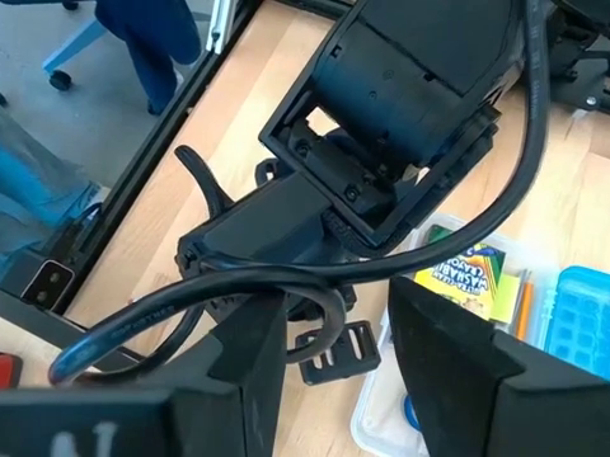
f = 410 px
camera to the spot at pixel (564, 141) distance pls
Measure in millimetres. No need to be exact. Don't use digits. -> Four hundred sixty-one millimetres
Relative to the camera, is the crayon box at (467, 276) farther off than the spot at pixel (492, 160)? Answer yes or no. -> No
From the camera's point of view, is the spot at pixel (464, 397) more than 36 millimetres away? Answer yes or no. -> Yes
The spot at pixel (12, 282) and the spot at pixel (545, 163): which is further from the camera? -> The spot at pixel (545, 163)
